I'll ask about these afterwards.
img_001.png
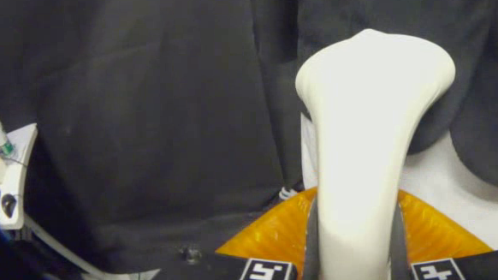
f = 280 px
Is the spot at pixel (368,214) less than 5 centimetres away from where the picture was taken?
no
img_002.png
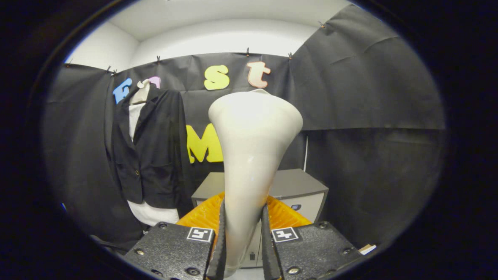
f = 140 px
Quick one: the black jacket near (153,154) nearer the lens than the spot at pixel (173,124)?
yes
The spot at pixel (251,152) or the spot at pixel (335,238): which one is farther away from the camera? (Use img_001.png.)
the spot at pixel (251,152)
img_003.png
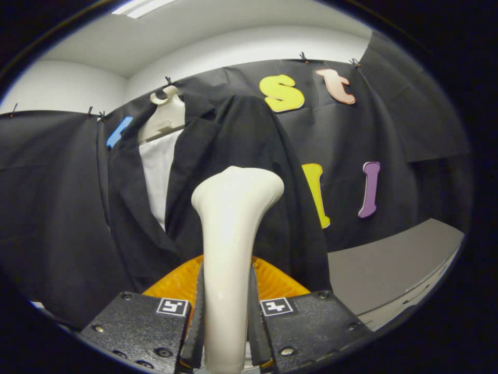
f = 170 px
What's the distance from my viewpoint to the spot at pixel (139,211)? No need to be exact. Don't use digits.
twenty-three centimetres
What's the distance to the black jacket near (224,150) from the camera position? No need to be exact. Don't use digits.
twenty-four centimetres
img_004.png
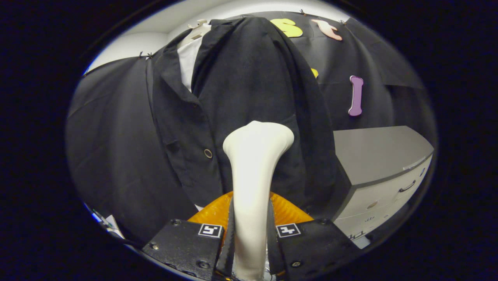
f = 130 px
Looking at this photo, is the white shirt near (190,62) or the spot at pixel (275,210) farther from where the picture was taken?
the white shirt near (190,62)
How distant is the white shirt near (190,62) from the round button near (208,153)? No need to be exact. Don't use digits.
twenty-five centimetres
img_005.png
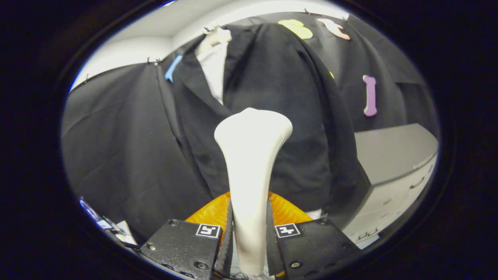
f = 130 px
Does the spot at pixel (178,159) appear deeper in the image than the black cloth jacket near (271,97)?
yes
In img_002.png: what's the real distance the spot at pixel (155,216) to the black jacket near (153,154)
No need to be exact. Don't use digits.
forty centimetres
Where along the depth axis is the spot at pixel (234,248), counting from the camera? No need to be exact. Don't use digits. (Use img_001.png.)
ten centimetres
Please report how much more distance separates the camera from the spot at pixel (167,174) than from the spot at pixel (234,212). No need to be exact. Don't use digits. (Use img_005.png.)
fifty-eight centimetres
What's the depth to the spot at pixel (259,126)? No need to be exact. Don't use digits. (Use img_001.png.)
eighty-five centimetres
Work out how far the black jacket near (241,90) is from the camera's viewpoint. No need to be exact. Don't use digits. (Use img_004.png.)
twenty centimetres
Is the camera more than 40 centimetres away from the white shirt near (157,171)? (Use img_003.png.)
no
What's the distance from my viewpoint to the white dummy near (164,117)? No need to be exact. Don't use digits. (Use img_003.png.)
twenty-eight centimetres
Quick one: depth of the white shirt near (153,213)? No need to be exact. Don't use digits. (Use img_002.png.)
forty-four centimetres
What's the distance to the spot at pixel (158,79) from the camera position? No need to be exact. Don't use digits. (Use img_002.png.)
seventy-nine centimetres
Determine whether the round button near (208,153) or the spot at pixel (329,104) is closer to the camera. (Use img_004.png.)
the round button near (208,153)
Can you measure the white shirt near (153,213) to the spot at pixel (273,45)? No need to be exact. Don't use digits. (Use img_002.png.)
one hundred fifty-nine centimetres
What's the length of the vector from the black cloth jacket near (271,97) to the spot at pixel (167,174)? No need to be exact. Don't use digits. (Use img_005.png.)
eighty-one centimetres
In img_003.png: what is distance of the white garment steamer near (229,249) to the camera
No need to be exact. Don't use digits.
eleven centimetres
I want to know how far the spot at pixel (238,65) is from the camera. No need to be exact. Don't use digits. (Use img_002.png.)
eighty-seven centimetres
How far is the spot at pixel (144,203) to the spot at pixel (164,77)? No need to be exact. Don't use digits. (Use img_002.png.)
one hundred centimetres
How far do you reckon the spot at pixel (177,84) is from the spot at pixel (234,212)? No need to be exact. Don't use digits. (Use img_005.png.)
thirty-five centimetres
